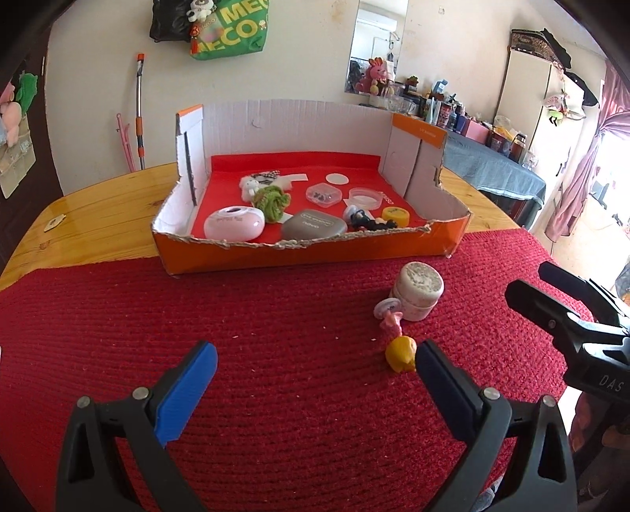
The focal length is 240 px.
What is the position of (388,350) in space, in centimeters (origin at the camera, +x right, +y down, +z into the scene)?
(4.4, 4.7, 13.8)

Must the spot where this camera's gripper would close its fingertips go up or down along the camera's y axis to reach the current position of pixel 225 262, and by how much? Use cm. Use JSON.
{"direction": "up", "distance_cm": 4.2}

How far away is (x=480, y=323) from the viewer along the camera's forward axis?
170 mm

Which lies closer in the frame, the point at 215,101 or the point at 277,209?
the point at 277,209

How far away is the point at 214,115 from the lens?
24.5 cm

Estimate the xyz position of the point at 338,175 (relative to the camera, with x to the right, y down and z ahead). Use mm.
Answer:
(33, -142, 330)

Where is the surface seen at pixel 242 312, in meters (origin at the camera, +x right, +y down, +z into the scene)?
(-0.050, 0.027, 0.159)

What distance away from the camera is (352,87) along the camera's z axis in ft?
3.304

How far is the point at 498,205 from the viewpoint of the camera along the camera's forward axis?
133.6 cm

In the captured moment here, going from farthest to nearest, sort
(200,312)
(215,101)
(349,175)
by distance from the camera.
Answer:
(215,101) → (349,175) → (200,312)

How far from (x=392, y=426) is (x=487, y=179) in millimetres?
1145

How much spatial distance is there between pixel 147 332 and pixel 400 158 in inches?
13.91

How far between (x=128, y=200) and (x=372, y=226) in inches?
13.16

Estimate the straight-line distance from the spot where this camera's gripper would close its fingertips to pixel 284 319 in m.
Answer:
0.036

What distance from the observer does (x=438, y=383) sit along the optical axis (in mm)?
80

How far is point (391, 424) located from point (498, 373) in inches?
3.99

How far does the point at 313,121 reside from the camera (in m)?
0.289

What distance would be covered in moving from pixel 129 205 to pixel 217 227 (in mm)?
207

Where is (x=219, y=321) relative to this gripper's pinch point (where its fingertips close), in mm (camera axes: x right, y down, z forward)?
(-65, -2, 21)

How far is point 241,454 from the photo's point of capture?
0.315ft

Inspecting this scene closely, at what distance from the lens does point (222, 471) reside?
0.087m

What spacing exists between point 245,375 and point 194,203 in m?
0.205

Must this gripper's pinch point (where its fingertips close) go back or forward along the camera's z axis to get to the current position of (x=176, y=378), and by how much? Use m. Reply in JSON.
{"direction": "back", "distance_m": 0.058}

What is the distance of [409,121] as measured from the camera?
0.840 feet

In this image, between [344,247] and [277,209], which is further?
[277,209]

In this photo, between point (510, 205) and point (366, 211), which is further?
point (510, 205)

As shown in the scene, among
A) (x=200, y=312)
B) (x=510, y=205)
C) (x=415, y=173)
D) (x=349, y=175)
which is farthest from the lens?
(x=510, y=205)
